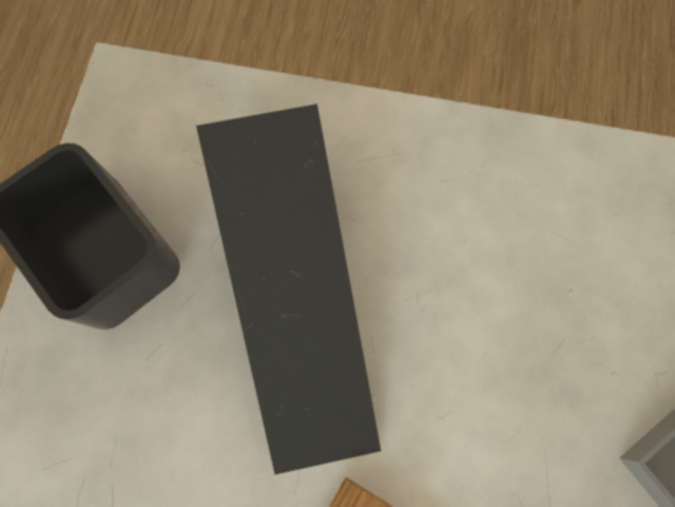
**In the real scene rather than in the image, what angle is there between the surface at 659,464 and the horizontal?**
0 degrees.

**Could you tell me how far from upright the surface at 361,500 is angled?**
90 degrees.

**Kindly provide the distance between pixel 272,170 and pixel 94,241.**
13.8 centimeters.

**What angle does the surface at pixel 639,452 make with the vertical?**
1 degree.

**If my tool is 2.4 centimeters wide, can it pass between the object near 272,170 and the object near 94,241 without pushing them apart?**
Yes.

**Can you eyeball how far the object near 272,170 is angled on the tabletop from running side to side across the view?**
78 degrees.

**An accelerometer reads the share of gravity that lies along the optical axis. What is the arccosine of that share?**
15 degrees.

